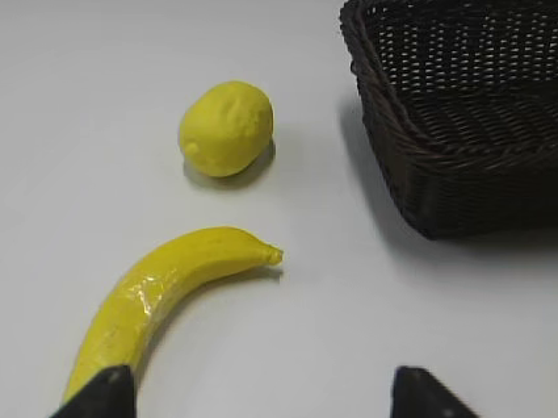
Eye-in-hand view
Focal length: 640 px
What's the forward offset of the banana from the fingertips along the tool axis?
The gripper's remaining advance to be level with the banana is 24.9 cm.
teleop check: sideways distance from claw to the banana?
Taken left-right from the claw, the banana is located 5.7 cm to the left.
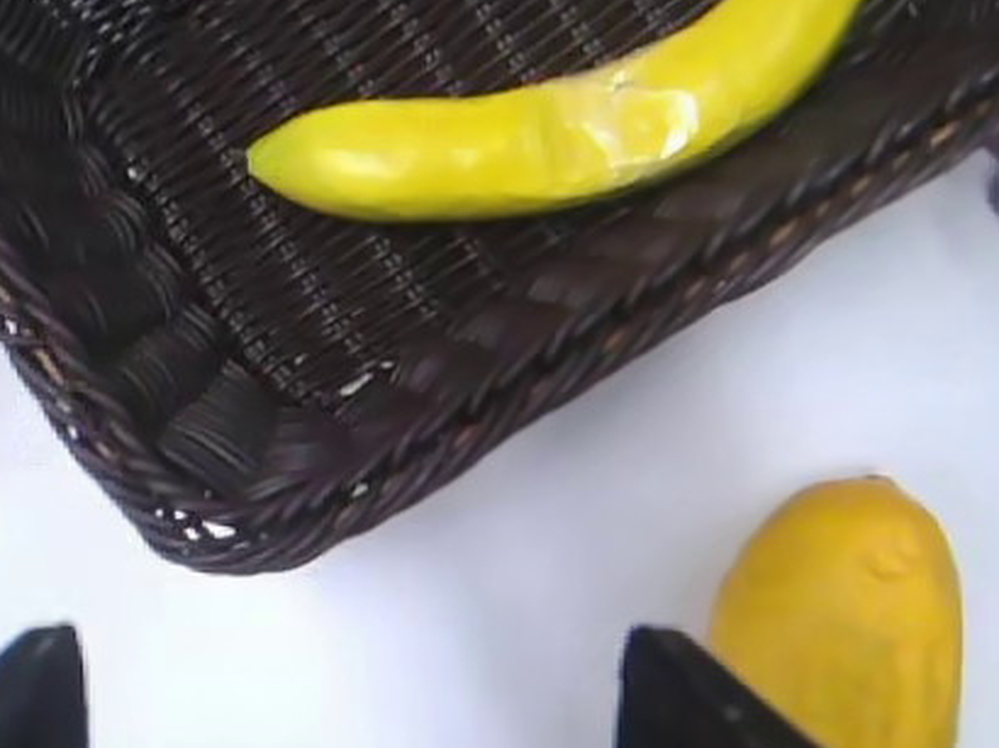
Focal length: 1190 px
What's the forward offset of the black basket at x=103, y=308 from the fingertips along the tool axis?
The gripper's remaining advance to be level with the black basket is 19.8 cm.
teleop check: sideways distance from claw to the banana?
Taken left-right from the claw, the banana is located 6.6 cm to the right.
